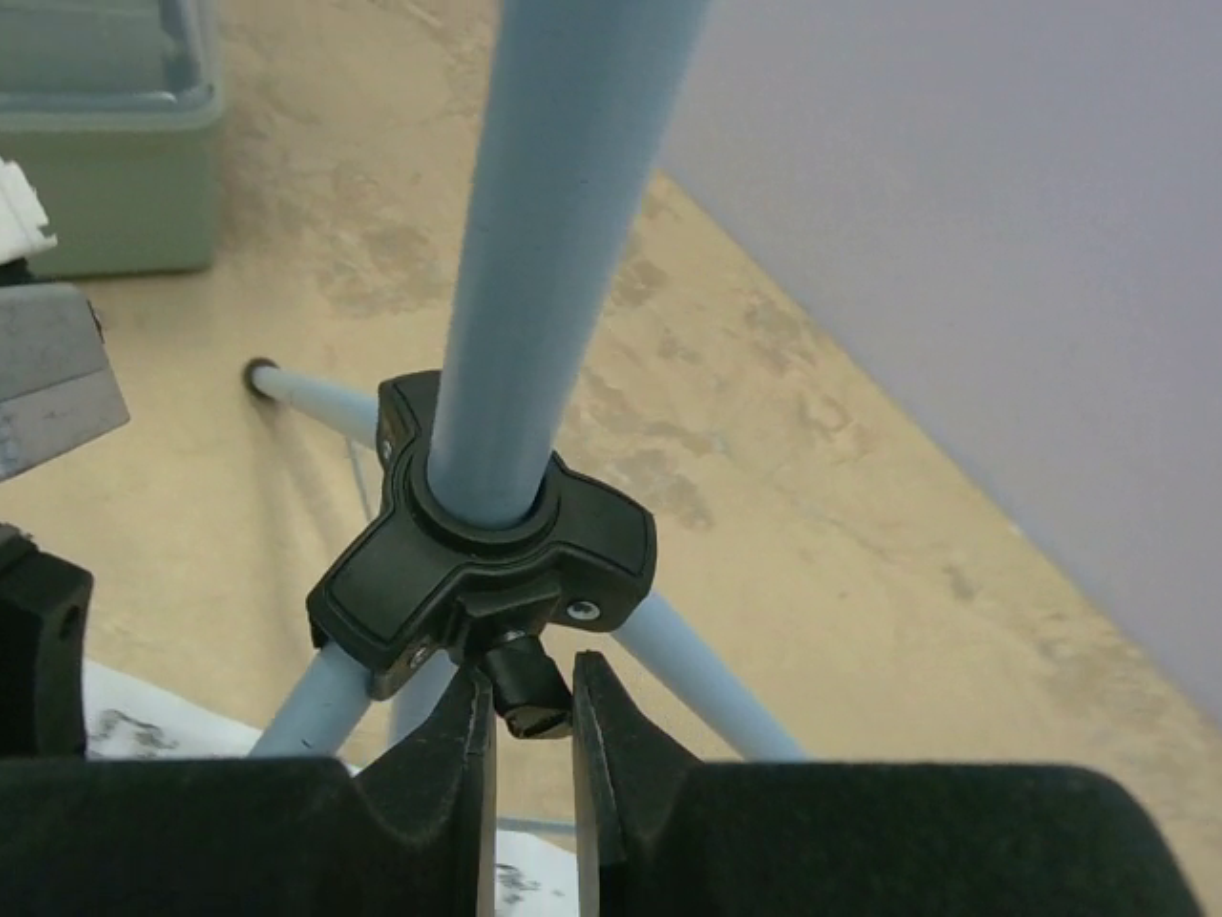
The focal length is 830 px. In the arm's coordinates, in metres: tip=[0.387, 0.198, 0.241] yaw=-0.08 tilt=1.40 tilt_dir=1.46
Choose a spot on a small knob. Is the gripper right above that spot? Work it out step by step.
Small knob: pixel (537, 707)
Going straight down, the gripper lands at: (536, 672)
Error right in the picture ~ -0.002 m
Error up in the picture ~ -0.012 m
Picture right, in the arm's axes = (cos(yaw), sin(yaw)) = (cos(-0.08), sin(-0.08)) = (0.997, -0.080)
Picture up, in the arm's axes = (-sin(yaw), cos(yaw)) = (0.080, 0.997)
Move = error right * picture right + error up * picture up = -0.002 * (0.997, -0.080) + (-0.012) * (0.080, 0.997) = (-0.003, -0.012) m
Goal = tip + move = (0.387, 0.198) + (-0.003, -0.012) = (0.384, 0.186) m
Length of the move = sqrt((-0.003)**2 + (-0.012)**2) = 0.012 m
Lined up (within 0.02 m)? 0.012 < 0.02, so yes
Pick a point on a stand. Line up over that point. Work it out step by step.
Stand: pixel (556, 230)
Going straight down, the gripper lands at: (536, 672)
Error right in the picture ~ -0.012 m (measured parallel to the ground, though from here the point appears right of the landing spot)
Error up in the picture ~ 0.015 m
Picture right, in the arm's axes = (cos(yaw), sin(yaw)) = (cos(-0.08), sin(-0.08)) = (0.997, -0.080)
Picture up, in the arm's axes = (-sin(yaw), cos(yaw)) = (0.080, 0.997)
Move = error right * picture right + error up * picture up = -0.012 * (0.997, -0.080) + 0.015 * (0.080, 0.997) = (-0.011, 0.016) m
Goal = tip + move = (0.387, 0.198) + (-0.011, 0.016) = (0.376, 0.214) m
Length of the move = sqrt((-0.011)**2 + 0.016**2) = 0.019 m
Lined up before the move (within 0.02 m)? 0.019 < 0.02, so yes
